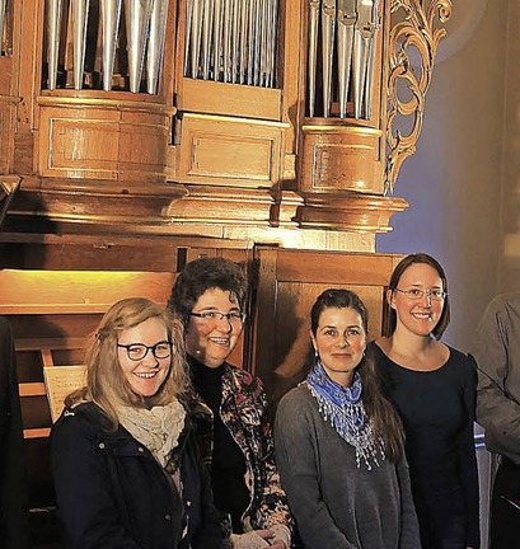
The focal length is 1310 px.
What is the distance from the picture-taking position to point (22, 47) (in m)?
4.66

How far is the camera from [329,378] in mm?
4360

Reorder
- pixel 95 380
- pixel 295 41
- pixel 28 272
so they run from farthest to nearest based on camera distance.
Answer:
1. pixel 295 41
2. pixel 28 272
3. pixel 95 380

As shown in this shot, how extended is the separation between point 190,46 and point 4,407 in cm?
192

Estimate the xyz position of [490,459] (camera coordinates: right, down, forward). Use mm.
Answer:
(1127, 906, 6469)

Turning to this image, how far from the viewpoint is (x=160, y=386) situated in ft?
12.4

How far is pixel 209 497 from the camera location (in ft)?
12.6

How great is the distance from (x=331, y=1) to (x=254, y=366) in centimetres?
156

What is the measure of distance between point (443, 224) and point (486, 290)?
49cm

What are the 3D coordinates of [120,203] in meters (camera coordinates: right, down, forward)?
(-0.52, -0.26, 4.85)

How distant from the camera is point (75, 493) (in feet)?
11.7

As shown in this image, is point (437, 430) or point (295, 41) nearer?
point (437, 430)

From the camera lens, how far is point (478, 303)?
6981 mm

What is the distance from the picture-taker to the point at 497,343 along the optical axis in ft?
15.8

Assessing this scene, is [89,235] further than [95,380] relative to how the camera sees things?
Yes

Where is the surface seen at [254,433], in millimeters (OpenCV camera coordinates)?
(-17, 512, 4217)

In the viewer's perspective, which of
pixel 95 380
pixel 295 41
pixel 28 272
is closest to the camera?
pixel 95 380

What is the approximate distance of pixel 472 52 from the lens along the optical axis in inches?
271

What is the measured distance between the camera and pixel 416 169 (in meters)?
6.64

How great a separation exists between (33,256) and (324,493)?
1281 millimetres

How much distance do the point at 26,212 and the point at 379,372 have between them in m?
1.41

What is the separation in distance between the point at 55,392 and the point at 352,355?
0.99 metres
